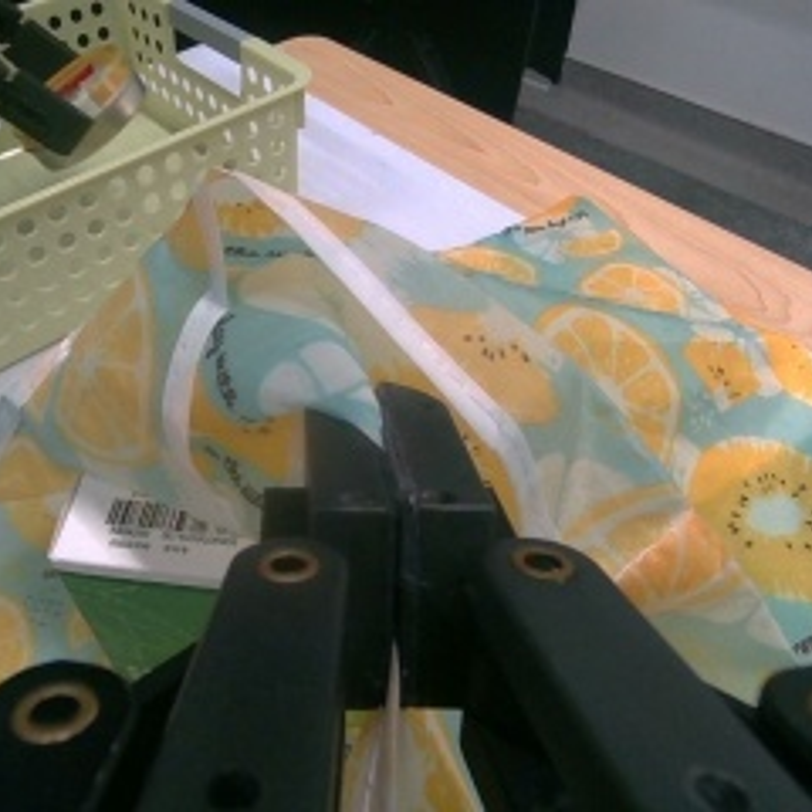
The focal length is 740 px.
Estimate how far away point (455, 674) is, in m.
0.08
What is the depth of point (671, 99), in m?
1.55
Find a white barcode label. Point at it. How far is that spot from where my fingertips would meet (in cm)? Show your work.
Where the fingertips would meet: pixel (361, 448), depth ≈ 11.2 cm
White barcode label: pixel (126, 536), depth ≈ 17.7 cm
Forward = object depth − fingertip depth = 17.7 − 11.2 = 6.5 cm
Right of the fingertips ≈ -5.1 cm
Down from the fingertips ≈ 2.5 cm
Distance = √(forward² + right² + down²) = √(6.5² + (-5.1)² + 2.5²) = 8.6 cm
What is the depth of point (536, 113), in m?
1.68
